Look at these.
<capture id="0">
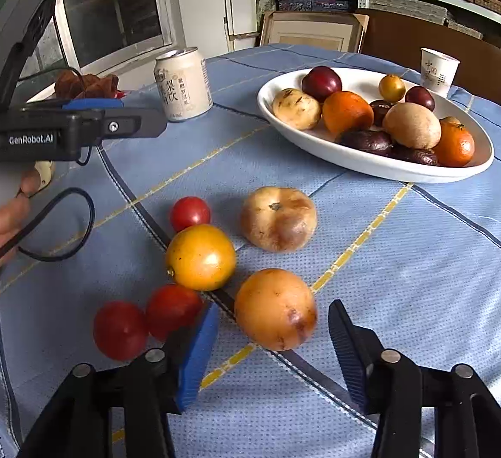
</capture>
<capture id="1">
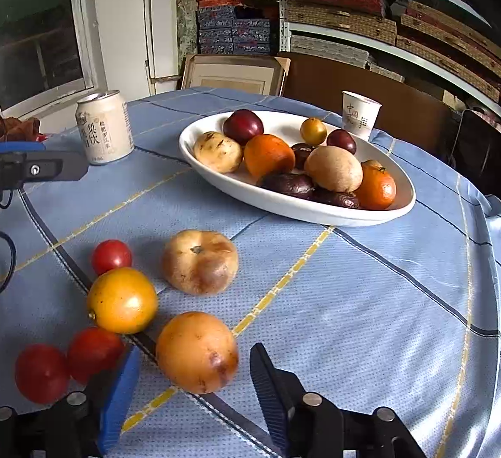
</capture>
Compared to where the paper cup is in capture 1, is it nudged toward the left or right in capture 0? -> Right
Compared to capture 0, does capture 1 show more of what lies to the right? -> Yes
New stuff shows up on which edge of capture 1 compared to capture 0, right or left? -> Right
